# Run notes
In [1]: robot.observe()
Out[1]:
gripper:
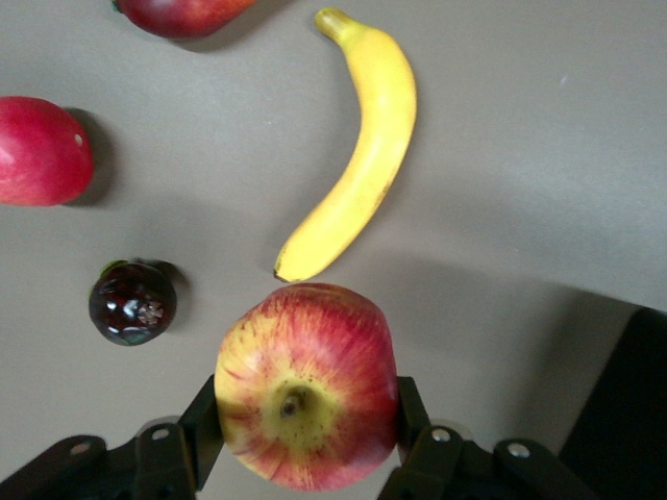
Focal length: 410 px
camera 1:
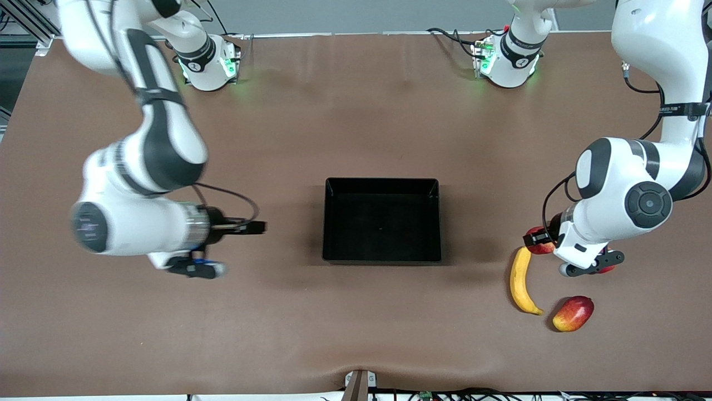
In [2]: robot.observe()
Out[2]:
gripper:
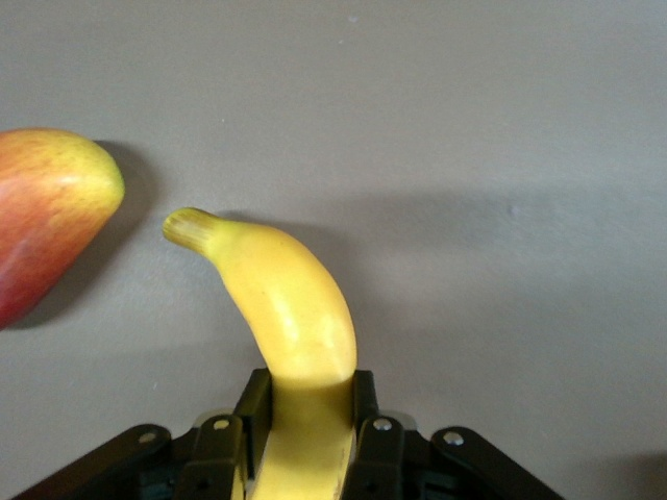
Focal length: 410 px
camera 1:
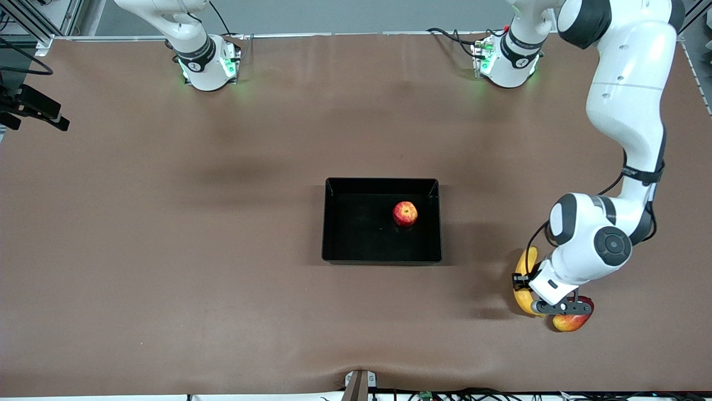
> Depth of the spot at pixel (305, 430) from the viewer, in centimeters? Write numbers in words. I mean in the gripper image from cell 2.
Fifteen centimetres.
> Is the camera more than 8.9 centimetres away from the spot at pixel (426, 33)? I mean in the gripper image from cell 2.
Yes.
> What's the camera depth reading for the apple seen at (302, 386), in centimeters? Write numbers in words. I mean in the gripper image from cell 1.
Thirteen centimetres.
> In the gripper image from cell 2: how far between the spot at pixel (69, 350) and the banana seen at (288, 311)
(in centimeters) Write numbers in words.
Fourteen centimetres.
